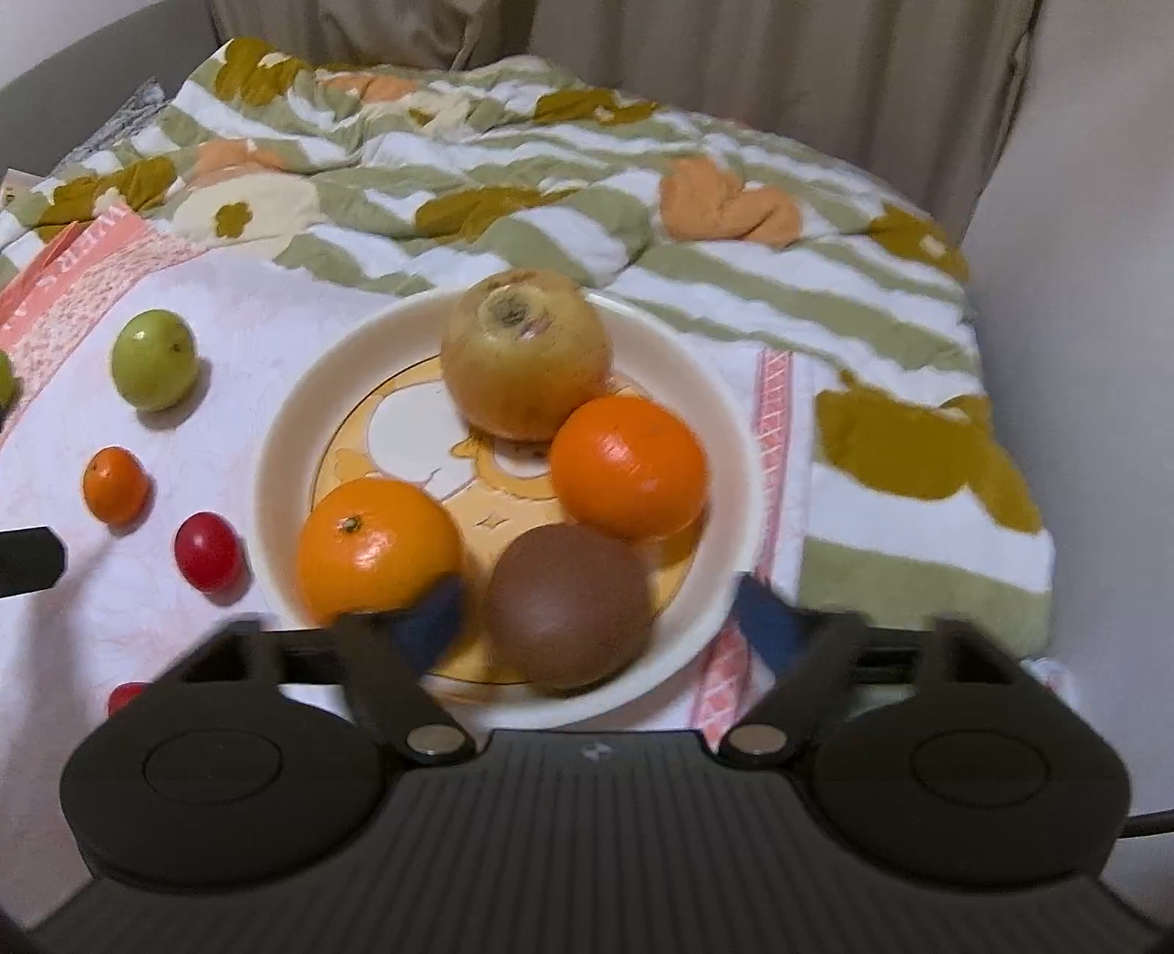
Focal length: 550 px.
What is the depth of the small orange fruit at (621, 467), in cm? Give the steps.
Actual span ≈ 5.6 cm
Edge pixels: (549, 467), (706, 467)
Apparent span = 706 - 549 = 157 px
Distance from the camera = focal length · actual span / apparent span = 550 · 5.6 / 157 = 19.6 cm
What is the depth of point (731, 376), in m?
0.29
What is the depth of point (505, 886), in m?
0.04
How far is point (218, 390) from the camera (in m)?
0.24
